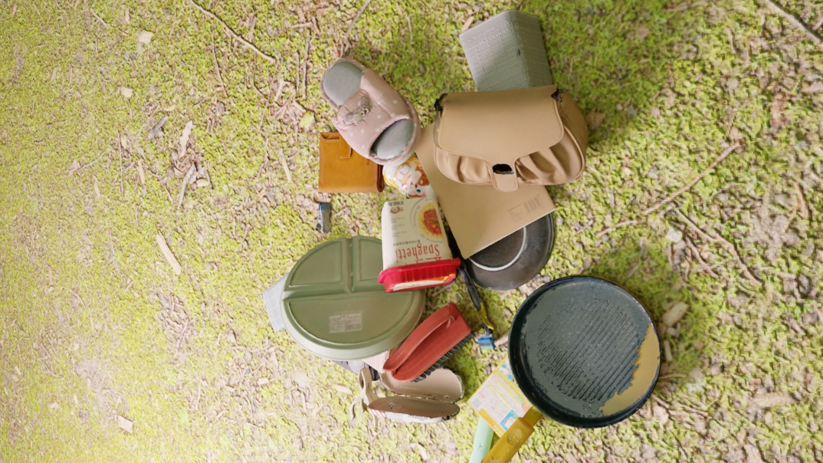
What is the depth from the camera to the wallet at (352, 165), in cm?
119.5
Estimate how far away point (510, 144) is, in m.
0.873
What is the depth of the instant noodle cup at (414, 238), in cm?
104.2
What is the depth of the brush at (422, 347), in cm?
106.3
